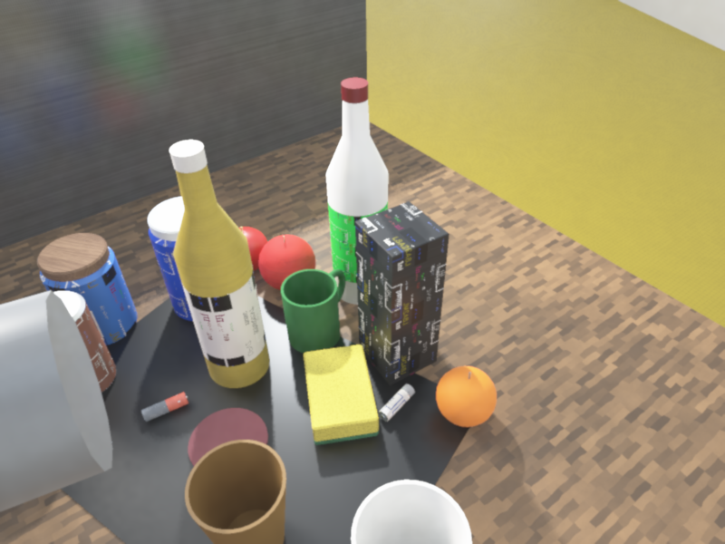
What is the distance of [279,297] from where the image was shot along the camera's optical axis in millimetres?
807

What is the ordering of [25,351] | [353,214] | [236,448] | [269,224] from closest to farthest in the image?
[25,351] < [236,448] < [353,214] < [269,224]

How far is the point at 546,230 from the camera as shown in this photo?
0.91 metres

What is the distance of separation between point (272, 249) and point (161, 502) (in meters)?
0.34

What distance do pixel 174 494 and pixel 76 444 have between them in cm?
36.1

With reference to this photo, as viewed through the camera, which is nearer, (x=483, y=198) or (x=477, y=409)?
(x=477, y=409)

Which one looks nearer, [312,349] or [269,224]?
[312,349]

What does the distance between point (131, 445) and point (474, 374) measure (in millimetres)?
385

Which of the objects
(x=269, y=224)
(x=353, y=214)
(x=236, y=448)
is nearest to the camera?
(x=236, y=448)

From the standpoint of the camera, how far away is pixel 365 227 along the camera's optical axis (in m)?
0.59

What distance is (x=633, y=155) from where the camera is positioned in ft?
8.40

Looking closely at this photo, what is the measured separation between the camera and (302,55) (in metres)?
1.06

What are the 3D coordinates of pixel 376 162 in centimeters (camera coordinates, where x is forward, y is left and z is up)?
(67.4, -1.7, 12.9)

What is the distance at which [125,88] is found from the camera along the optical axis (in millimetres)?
897

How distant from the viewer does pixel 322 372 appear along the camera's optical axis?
0.66 m

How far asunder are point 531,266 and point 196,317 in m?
0.49

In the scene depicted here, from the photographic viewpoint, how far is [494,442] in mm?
625

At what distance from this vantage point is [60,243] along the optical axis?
0.70 meters

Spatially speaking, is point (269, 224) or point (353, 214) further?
point (269, 224)

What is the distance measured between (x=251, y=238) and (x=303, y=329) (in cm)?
18.9

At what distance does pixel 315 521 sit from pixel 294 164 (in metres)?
0.70

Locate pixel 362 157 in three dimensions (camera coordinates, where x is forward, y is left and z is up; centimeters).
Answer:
(66.1, 0.1, 13.3)

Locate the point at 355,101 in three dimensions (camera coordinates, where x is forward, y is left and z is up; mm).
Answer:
(623, 7, 187)
